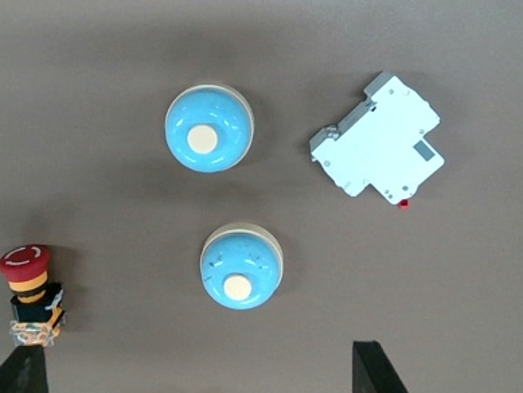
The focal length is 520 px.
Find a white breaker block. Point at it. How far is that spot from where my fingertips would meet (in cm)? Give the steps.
Where the fingertips would meet: pixel (198, 351), depth ≈ 16.4 cm
White breaker block: pixel (378, 147), depth ≈ 34.0 cm
Ahead = object depth − fingertip depth = 34.0 − 16.4 = 17.6 cm
Right of the fingertips ≈ 10.6 cm
Down from the fingertips ≈ -6.9 cm
Distance = √(ahead² + right² + down²) = √(17.6² + 10.6² + (-6.9)²) = 21.7 cm
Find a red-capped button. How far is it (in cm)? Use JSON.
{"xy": [22, 264], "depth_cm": 39.8}
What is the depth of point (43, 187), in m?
0.41
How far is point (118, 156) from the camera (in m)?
0.40
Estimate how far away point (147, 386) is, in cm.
45.2
